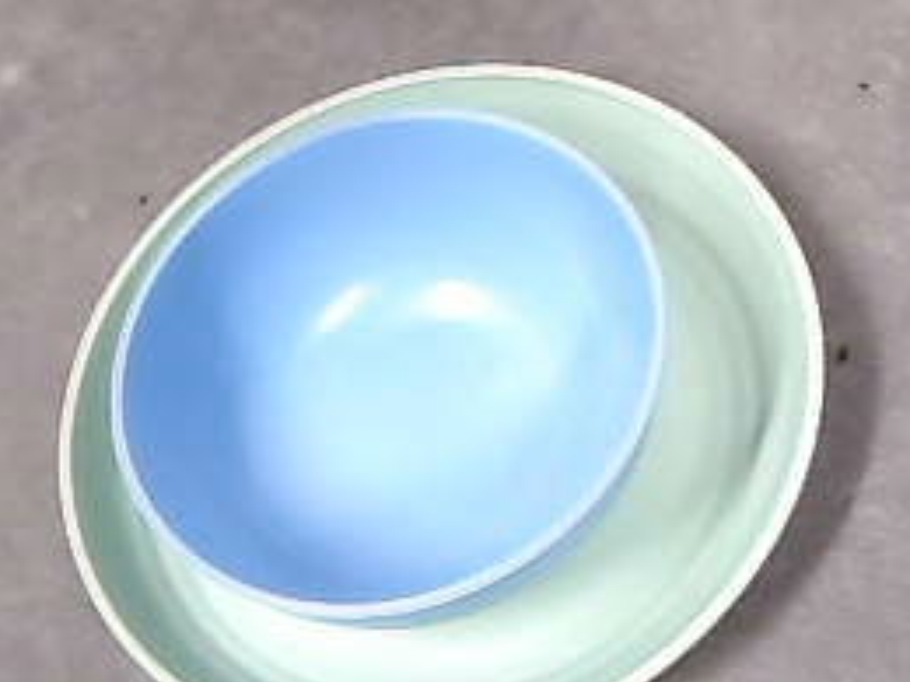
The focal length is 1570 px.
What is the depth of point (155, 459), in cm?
40.5
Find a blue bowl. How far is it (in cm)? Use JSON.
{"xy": [390, 351], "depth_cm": 44.4}
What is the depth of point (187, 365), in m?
0.422
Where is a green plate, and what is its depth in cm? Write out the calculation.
Location: (484, 676)
Edge pixels: (64, 414), (817, 414)
Apparent size = 817 − 64 = 753 px
Actual size ≈ 20.1 cm
Distance = focal length × actual size ÷ apparent size = 1570 × 20.1 ÷ 753 = 41.9 cm
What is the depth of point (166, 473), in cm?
40.5
